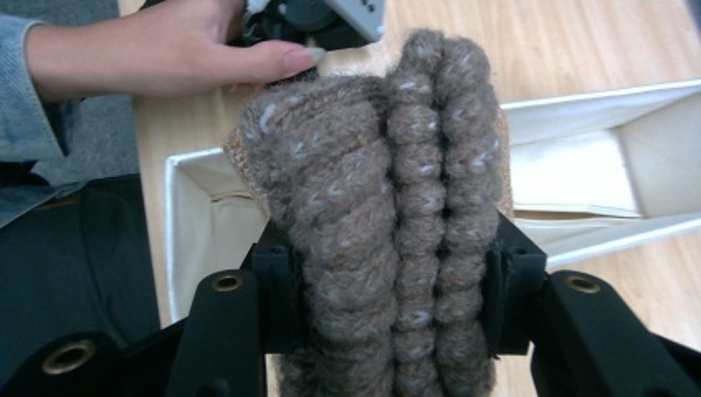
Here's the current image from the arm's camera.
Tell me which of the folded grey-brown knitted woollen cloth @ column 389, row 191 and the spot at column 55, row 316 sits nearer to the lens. The folded grey-brown knitted woollen cloth @ column 389, row 191 sits closer.
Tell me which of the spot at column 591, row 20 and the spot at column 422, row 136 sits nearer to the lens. The spot at column 422, row 136 sits closer.
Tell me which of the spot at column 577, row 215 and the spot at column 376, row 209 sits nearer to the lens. The spot at column 376, row 209 sits closer.
